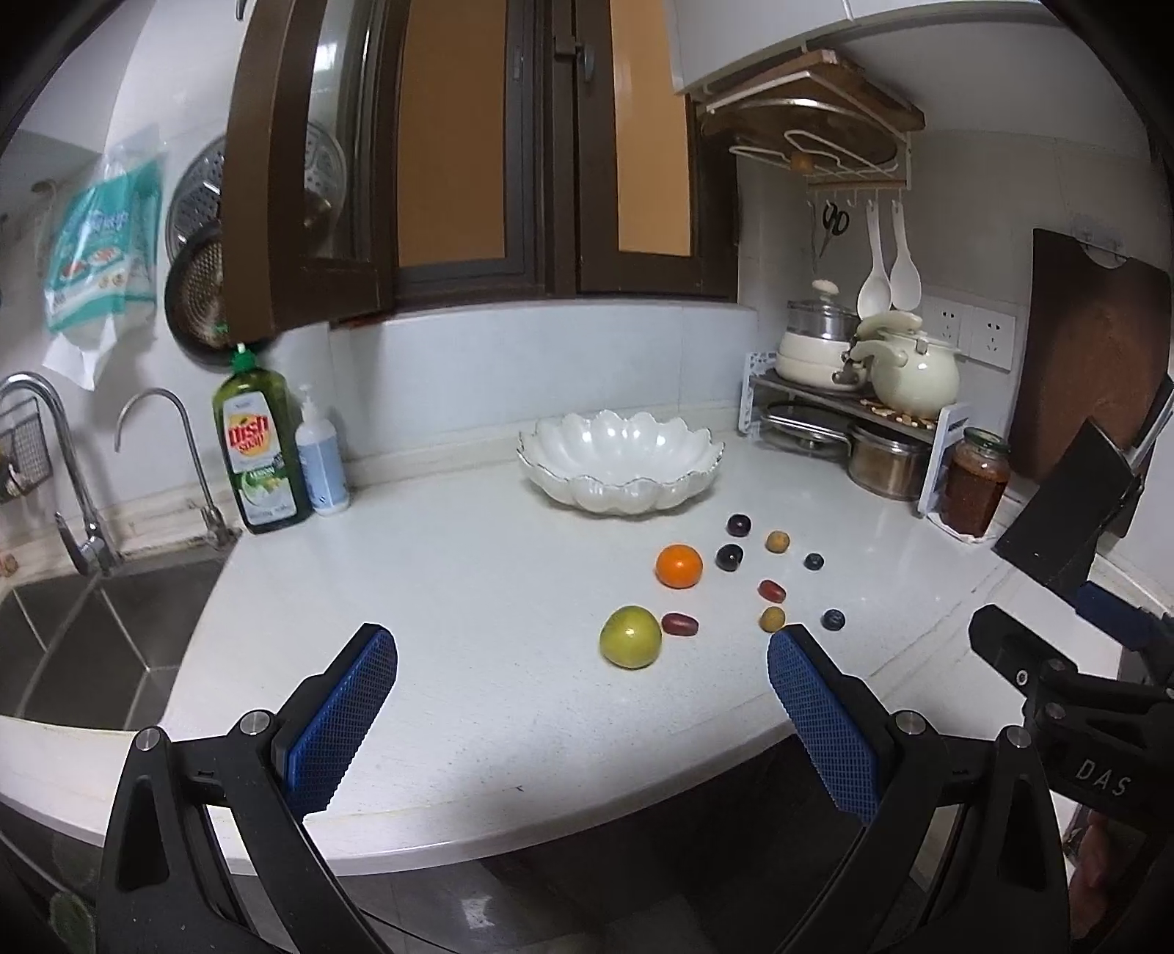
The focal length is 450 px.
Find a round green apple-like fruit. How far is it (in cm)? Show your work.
Pixel: (629, 637)
Opposite edges: (601, 629), (660, 644)
Span in pixels = √((660 - 601)² + (644 - 629)²) = 61 px
Real span ≈ 4.7 cm
Depth = focal length × real span / span in pixels = 450 × 4.7 / 61 = 34.7 cm
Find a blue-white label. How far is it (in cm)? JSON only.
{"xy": [320, 459], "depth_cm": 53.6}
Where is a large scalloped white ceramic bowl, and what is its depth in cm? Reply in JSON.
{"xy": [609, 461], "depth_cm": 70.3}
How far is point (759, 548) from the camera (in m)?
0.489
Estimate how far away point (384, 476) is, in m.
0.668
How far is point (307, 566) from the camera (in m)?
0.461
